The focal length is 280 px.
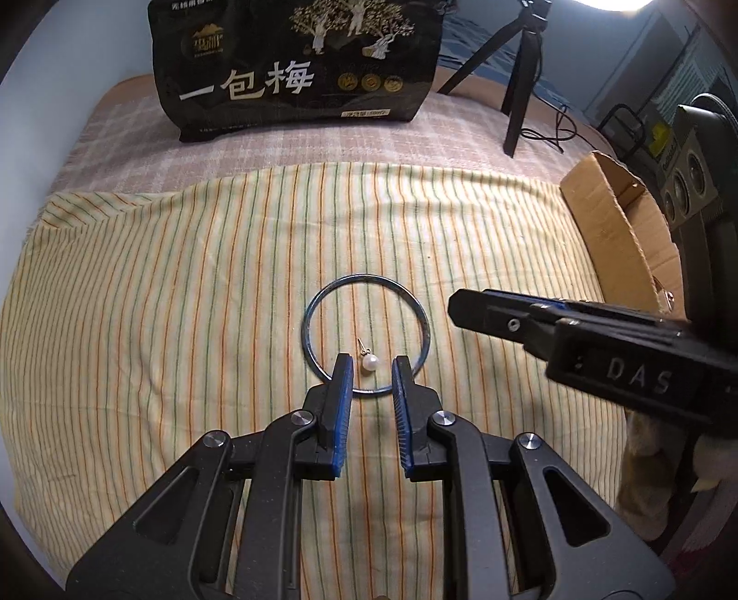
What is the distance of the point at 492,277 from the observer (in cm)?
18.7

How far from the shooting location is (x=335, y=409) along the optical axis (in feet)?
0.28

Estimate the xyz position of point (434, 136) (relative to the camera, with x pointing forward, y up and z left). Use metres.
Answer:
(0.246, 0.152, -0.064)

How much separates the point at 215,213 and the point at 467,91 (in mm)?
371

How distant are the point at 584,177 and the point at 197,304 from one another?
0.35 metres

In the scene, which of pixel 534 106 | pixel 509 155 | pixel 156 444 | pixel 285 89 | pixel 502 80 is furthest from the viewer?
pixel 502 80

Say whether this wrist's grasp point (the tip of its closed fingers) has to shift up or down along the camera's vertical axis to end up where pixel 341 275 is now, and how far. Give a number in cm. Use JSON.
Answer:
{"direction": "up", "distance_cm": 4.4}

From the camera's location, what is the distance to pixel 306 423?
0.249 ft

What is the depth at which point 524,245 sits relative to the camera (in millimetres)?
205

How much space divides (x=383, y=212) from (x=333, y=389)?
131 mm

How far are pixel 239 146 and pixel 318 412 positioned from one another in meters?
0.22

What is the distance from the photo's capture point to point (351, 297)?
16.4 cm

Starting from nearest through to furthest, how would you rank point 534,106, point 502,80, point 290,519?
point 290,519 → point 534,106 → point 502,80

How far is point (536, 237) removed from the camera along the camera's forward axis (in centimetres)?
21.2

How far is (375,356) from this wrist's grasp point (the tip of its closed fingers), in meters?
0.02

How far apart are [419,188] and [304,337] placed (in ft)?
0.45

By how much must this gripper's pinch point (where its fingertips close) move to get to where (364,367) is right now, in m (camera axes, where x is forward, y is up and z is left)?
(0.018, -0.006, 0.003)

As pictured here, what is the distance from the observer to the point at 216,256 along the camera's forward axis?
0.15 metres

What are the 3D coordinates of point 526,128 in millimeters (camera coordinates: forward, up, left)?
(308, 230, -221)

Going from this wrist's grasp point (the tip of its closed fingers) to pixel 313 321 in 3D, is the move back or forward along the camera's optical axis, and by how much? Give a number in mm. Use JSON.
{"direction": "forward", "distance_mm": 23}

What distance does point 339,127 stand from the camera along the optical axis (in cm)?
22.7

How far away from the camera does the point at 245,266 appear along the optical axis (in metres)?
0.16

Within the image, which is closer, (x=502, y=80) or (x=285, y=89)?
(x=285, y=89)

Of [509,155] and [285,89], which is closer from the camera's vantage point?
[285,89]

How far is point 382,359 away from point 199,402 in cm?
10.4

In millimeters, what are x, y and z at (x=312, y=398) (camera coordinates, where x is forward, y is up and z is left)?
(93, -37, 20)

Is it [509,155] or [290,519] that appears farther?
[509,155]
